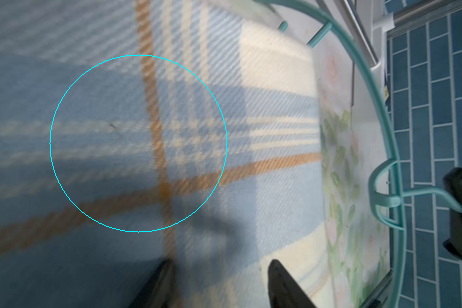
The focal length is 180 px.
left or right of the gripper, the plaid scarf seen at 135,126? left
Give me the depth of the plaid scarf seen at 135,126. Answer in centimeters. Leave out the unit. 7.8
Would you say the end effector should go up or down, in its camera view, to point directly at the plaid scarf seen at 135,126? up
